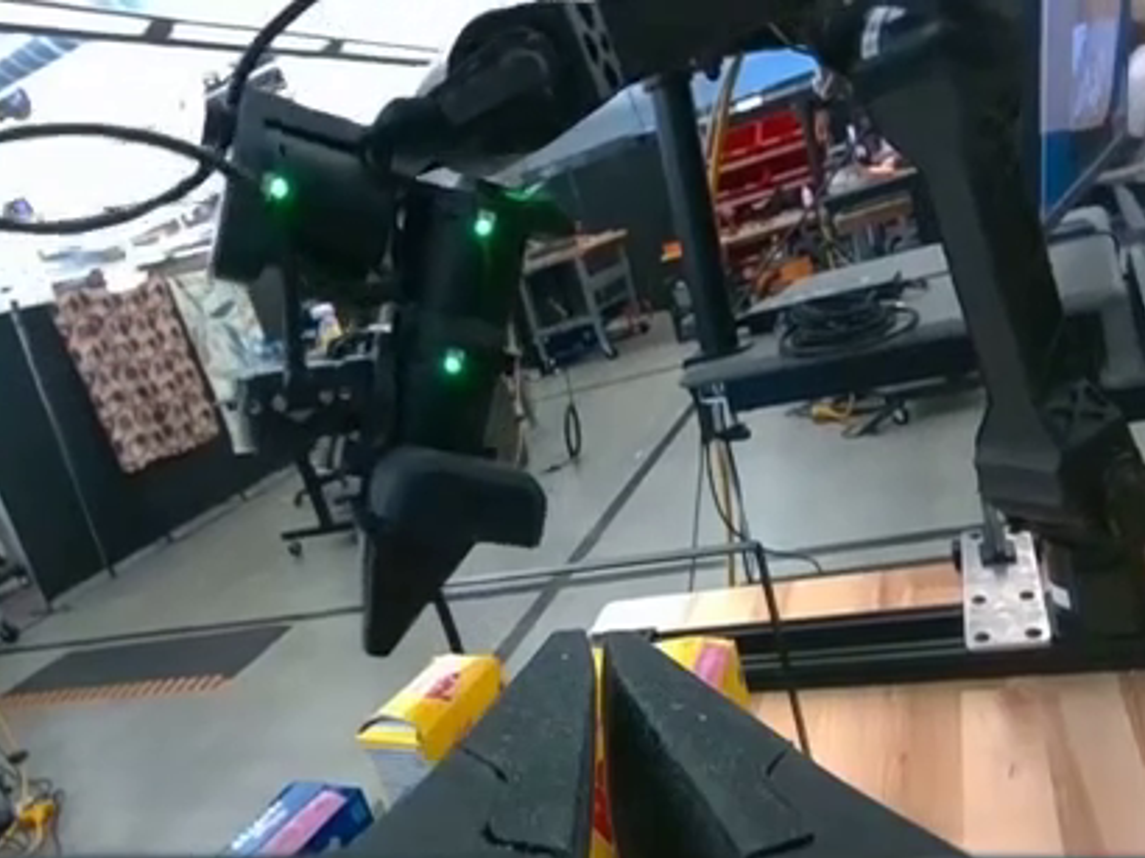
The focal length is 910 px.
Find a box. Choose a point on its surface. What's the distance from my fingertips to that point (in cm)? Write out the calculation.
Where the fingertips would meet: at (597, 669), depth ≈ 11.0 cm
Box: at (428, 716), depth ≈ 41.6 cm
Ahead = object depth - fingertip depth = 41.6 - 11.0 = 30.6 cm
Right of the fingertips ≈ -4.9 cm
Down from the fingertips ≈ 7.5 cm
Straight-line distance = √(ahead² + right² + down²) = √(30.6² + (-4.9)² + 7.5²) = 31.9 cm
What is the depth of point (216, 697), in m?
3.267
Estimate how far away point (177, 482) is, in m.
5.765
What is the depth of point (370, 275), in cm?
37.6
